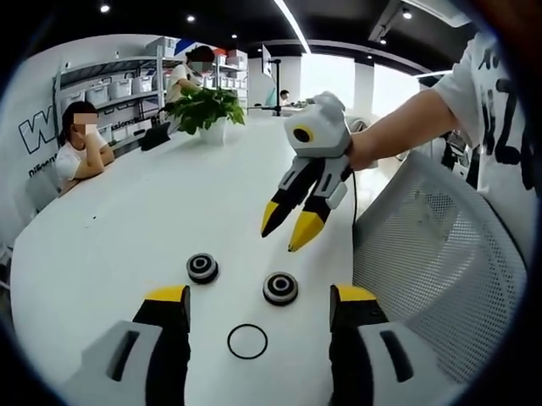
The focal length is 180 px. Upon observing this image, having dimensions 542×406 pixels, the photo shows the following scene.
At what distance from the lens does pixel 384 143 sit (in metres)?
0.231

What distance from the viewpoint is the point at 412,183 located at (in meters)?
0.217

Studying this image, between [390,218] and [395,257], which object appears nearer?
[395,257]

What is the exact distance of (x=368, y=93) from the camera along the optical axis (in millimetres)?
3764

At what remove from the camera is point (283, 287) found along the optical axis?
0.194 meters

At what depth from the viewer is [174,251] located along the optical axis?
0.256 meters

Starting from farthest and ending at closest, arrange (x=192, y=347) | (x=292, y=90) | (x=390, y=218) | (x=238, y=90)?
1. (x=292, y=90)
2. (x=238, y=90)
3. (x=390, y=218)
4. (x=192, y=347)

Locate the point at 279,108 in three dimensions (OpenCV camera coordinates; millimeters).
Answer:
(140, -1132, 1877)

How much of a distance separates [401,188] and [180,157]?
72.0cm

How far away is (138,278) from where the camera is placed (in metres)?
0.203

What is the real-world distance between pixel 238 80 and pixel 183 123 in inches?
143.54

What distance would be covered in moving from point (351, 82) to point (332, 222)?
212.80 inches

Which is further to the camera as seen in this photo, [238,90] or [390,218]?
[238,90]

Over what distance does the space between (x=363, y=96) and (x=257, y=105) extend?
155.12 inches

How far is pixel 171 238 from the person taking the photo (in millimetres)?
281

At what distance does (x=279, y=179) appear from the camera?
46.8 centimetres

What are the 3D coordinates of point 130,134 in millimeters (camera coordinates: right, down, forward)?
(-1809, -946, 1717)
